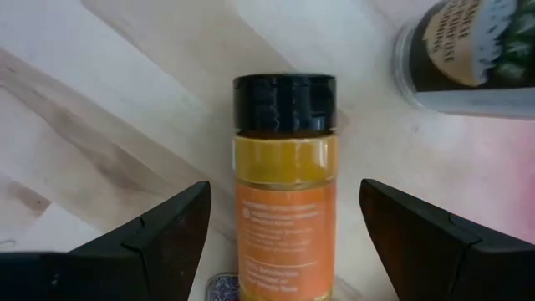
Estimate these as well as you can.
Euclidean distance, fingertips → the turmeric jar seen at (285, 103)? 3.6 centimetres
